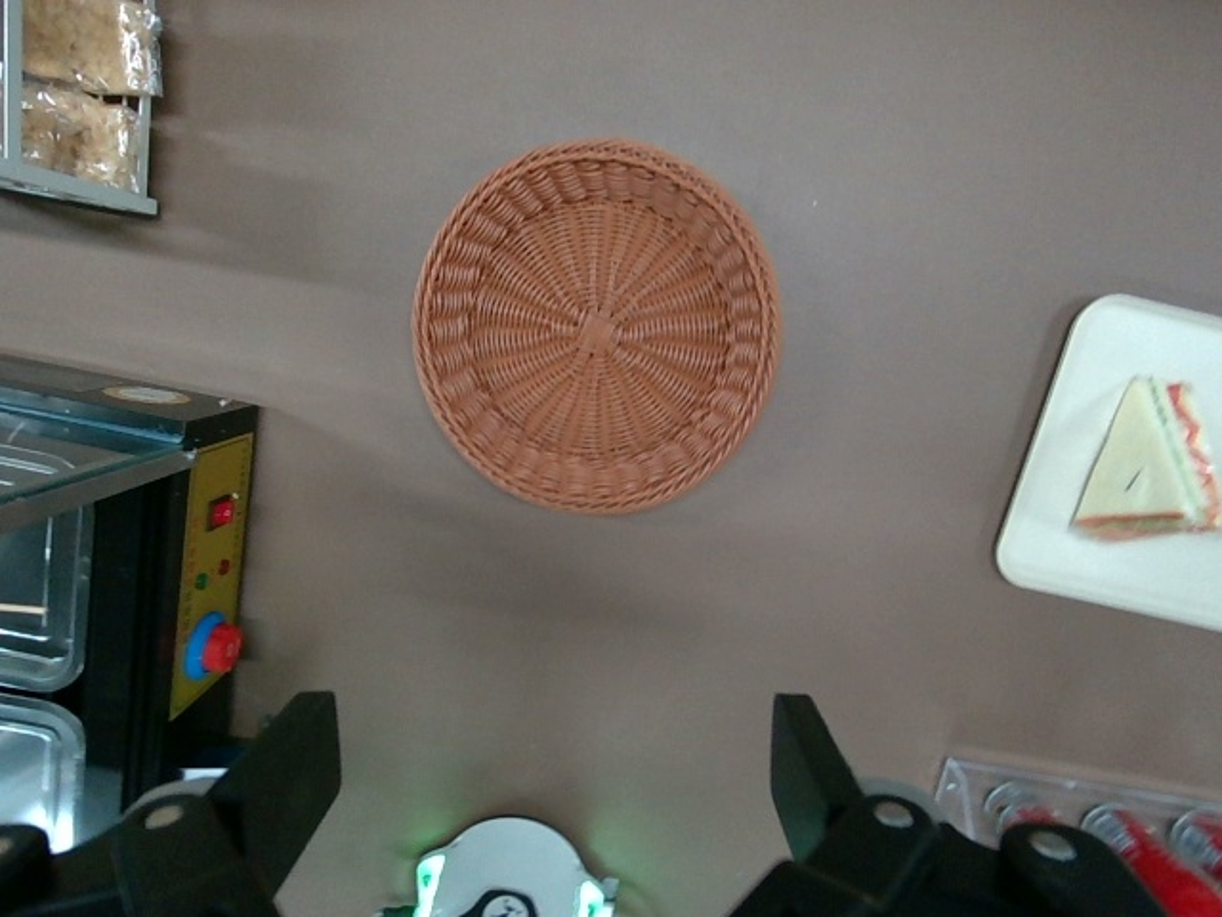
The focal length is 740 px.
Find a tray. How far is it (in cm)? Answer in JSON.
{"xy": [1127, 335], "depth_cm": 63.4}
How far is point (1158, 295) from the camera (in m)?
0.630
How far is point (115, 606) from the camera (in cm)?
55.2
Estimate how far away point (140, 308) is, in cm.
64.0
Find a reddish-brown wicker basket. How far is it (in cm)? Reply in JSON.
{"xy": [596, 319], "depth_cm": 62.5}
